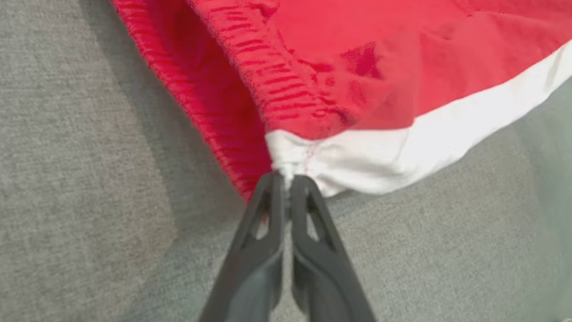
- Can you tell how far the spot at [392, 312] is from the camera? Give it in cm. Leave out the unit.
= 18.2
- Determine whether the spot at [198, 226] is positioned farther from the camera than the spot at [505, 34]. Write 1 for yes and 0 for no.
= 0
- need distance the spot at [206, 152] to the spot at [214, 230]
Give it in cm. Leave out the unit.
= 2.7
